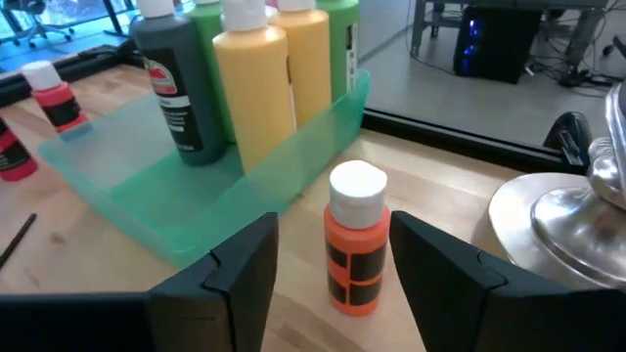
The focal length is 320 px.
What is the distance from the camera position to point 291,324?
0.657 ft

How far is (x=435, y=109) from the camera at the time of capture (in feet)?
6.83

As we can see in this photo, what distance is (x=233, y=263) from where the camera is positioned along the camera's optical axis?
0.07 metres

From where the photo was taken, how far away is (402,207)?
272 millimetres

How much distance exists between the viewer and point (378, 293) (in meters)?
0.19

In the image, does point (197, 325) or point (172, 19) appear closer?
point (197, 325)

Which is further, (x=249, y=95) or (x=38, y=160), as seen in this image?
(x=38, y=160)

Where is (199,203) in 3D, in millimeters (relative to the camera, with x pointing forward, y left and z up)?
(290, 102, -29)

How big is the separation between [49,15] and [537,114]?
16.205 feet

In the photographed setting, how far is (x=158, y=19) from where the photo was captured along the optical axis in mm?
251

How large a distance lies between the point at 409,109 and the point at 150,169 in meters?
2.00

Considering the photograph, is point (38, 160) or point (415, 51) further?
point (415, 51)

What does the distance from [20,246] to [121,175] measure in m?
0.10

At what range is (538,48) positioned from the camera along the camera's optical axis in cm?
237.5

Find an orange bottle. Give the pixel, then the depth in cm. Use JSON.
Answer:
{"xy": [357, 255], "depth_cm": 15.8}

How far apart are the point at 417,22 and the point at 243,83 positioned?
2884mm

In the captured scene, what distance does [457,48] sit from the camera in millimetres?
2364

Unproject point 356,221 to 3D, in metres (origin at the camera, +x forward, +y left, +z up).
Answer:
(0.148, -0.021, -0.023)
